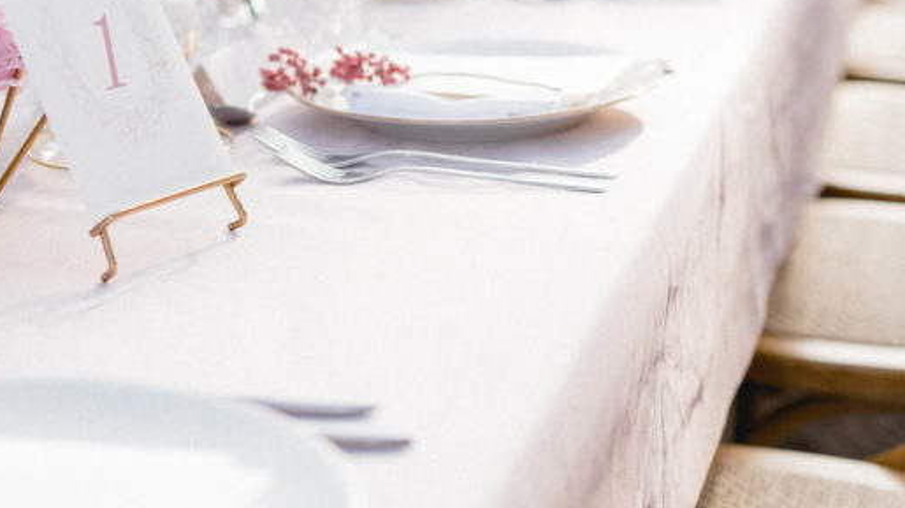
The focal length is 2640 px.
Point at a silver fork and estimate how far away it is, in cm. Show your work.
Position in the image: (419, 153)
Edges: (255, 139), (615, 174)
Span in the image = sqrt((615 - 255)^2 + (174 - 139)^2) = 362 px
Physical span ≈ 19.2 cm
Depth = focal length * physical span / span in the image = 2640 * 19.2 / 362 = 140.0 cm
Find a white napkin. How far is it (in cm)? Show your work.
Position in the image: (487, 85)
Edges: (345, 99), (624, 74)
Span in the image = sqrt((624 - 345)^2 + (99 - 74)^2) = 280 px
Physical span ≈ 15.8 cm
Depth = focal length * physical span / span in the image = 2640 * 15.8 / 280 = 149.0 cm
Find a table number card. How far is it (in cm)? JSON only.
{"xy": [102, 62], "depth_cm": 127.2}
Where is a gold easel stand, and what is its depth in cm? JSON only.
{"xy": [104, 224], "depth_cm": 123.8}
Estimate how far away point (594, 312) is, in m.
1.189
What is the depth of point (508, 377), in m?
1.124
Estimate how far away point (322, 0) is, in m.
1.610
